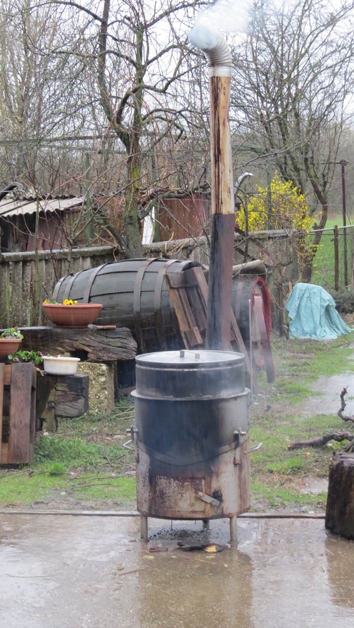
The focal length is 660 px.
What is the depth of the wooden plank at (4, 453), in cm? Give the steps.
Edge pixels: (5, 443), (4, 464)
Actual span ≈ 18.2 cm
Span in the image = √((5 - 4)² + (464 - 443)²) = 21 px
Distance = focal length · actual span / span in the image = 660 · 18.2 / 21 = 572.0 cm
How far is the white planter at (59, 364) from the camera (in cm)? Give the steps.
Edge pixels: (42, 360), (80, 360)
Actual span ≈ 36.2 cm
Span in the image = 80 - 42 = 38 px
Distance = focal length · actual span / span in the image = 660 · 36.2 / 38 = 628.7 cm
